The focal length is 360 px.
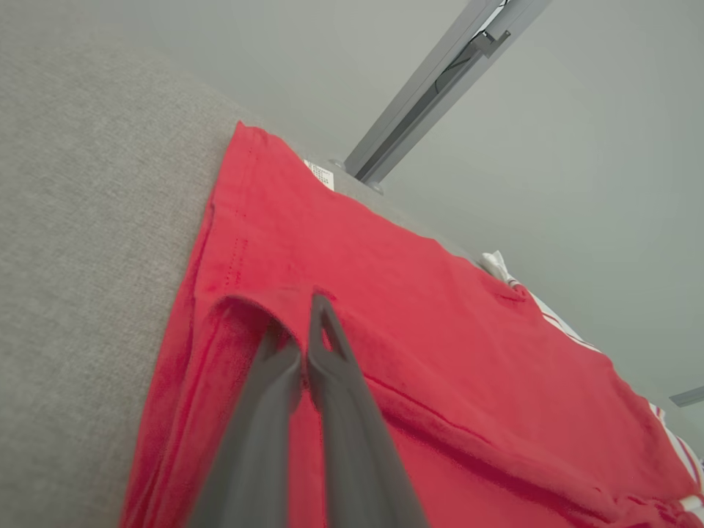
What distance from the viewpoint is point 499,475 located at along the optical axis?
16.4 cm

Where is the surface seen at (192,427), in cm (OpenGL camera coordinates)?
(-4.3, -4.5, -9.4)

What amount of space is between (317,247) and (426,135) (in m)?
0.419

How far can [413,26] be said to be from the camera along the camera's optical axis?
1.425 ft

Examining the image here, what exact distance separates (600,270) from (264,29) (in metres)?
0.680

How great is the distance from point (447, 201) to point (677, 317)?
0.539 m

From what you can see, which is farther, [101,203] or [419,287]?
[419,287]

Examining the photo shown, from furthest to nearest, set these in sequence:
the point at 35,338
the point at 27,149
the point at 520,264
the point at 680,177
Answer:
1. the point at 520,264
2. the point at 680,177
3. the point at 27,149
4. the point at 35,338

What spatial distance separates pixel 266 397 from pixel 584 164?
623mm

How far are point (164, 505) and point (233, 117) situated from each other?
0.721 feet

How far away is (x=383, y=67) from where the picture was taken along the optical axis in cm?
46.9

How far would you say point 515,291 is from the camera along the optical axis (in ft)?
1.017

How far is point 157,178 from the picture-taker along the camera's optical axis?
0.500ft

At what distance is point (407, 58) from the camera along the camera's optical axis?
0.460m

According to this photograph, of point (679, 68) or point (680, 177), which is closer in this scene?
point (679, 68)

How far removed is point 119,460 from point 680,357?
1.088 metres

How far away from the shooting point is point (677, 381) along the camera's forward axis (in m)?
0.907

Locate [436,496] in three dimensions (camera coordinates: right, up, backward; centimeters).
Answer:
(3.1, -8.5, -13.7)

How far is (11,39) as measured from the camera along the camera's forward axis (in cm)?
15.0

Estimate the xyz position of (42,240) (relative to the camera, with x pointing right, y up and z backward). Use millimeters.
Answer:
(-101, 8, -106)

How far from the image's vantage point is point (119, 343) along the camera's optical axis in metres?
0.103

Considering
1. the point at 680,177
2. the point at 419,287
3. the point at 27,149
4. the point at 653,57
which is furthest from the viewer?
the point at 680,177

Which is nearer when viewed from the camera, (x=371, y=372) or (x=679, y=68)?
(x=371, y=372)
